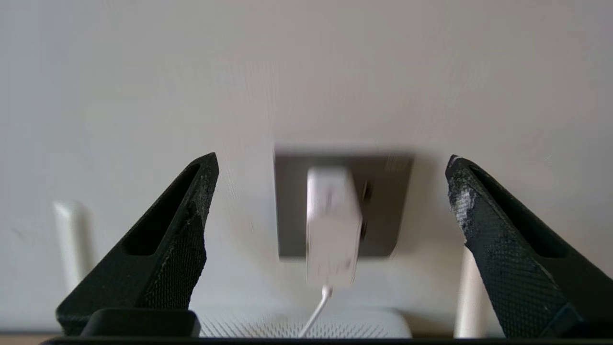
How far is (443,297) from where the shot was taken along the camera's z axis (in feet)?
0.852

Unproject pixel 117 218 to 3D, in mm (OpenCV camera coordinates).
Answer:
(-136, 30, 222)

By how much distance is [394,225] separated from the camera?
0.735 ft

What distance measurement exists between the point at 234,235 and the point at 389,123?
13.3 cm

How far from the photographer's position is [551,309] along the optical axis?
6.6cm

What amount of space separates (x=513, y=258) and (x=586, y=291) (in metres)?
0.016

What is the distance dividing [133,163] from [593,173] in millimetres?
305

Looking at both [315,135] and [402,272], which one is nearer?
[315,135]

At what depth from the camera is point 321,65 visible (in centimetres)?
17.6

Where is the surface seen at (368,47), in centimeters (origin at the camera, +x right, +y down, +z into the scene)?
(3.4, -7.1, 17.1)

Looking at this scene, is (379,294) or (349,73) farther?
(379,294)

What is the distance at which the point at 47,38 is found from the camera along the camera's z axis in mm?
168

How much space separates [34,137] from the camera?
195 mm

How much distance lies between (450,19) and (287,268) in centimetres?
19.6

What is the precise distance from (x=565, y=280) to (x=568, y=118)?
6.86 inches

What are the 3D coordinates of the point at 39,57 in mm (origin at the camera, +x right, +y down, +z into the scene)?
(-149, -66, 172)

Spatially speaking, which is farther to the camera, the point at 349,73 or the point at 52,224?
the point at 52,224

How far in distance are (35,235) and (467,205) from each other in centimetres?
28.7

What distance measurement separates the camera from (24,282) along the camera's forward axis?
9.98 inches

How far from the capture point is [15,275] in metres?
0.250

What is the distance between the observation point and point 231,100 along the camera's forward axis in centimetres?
18.4
